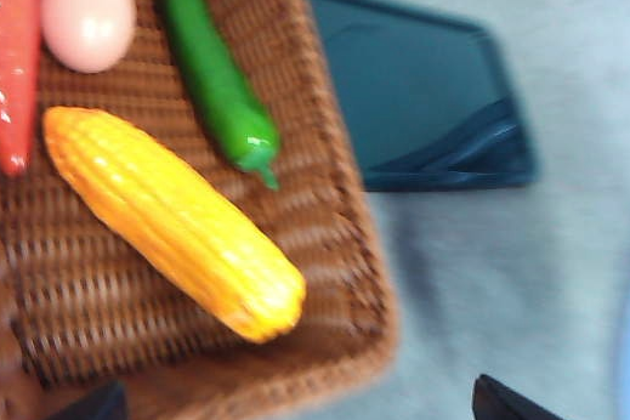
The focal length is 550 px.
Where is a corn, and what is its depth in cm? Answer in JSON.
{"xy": [151, 198], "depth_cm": 23.8}
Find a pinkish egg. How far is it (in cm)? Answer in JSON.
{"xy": [89, 7], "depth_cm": 25.4}
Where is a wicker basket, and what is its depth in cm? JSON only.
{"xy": [40, 305], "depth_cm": 24.1}
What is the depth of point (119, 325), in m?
0.257
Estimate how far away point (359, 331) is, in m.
0.281
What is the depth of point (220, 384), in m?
0.236
